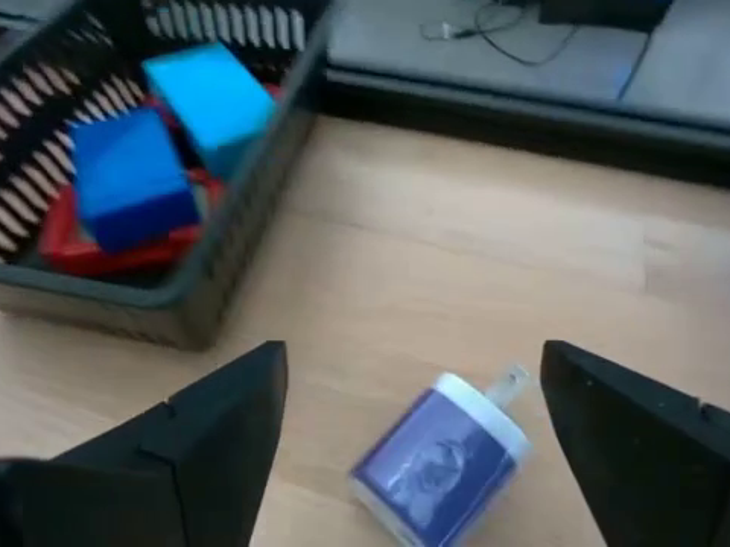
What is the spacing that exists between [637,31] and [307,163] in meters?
2.067

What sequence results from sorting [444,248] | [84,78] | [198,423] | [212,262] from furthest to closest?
[84,78], [444,248], [212,262], [198,423]

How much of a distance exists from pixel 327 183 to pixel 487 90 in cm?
8.0

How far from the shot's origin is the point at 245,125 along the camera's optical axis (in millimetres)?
176

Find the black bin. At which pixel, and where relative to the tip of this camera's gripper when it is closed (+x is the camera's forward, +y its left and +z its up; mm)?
[199,292], offset (13, 51, 14)

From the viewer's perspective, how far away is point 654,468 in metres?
0.071

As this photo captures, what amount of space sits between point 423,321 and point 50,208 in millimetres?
151

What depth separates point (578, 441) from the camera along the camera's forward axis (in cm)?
9.1

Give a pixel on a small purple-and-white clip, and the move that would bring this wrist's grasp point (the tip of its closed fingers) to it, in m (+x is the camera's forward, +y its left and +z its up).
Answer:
(443, 456), offset (0.001, -0.007, -0.022)

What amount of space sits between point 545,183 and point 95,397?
0.601 feet

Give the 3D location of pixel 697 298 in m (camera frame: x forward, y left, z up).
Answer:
(0.167, -0.113, -0.009)

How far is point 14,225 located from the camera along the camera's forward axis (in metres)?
0.180

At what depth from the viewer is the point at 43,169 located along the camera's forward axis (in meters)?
0.189

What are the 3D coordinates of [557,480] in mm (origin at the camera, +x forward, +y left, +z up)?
(133, -52, -56)

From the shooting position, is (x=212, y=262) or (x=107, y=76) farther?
(x=107, y=76)

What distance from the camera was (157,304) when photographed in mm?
109

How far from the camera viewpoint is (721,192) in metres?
0.196

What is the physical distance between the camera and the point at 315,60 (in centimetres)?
17.5

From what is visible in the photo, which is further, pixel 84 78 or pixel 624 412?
pixel 84 78
